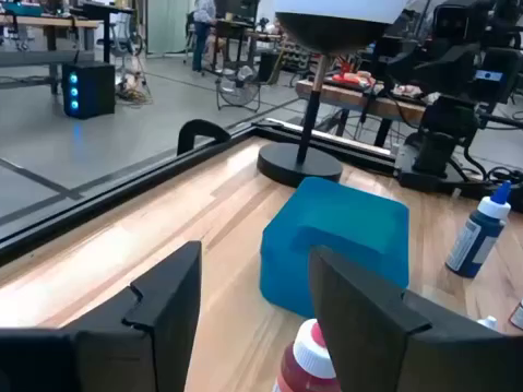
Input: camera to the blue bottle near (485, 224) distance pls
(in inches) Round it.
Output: 15 in
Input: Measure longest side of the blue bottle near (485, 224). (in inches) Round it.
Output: 5 in
